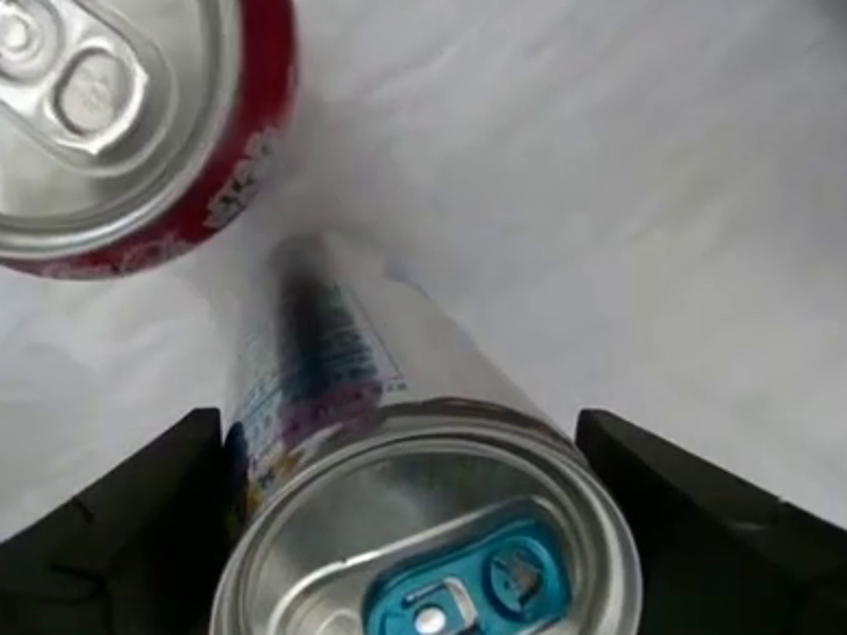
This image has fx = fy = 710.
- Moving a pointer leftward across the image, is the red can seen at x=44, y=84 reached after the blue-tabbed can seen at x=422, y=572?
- Yes.
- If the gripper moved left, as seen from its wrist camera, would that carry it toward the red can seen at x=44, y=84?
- Yes.
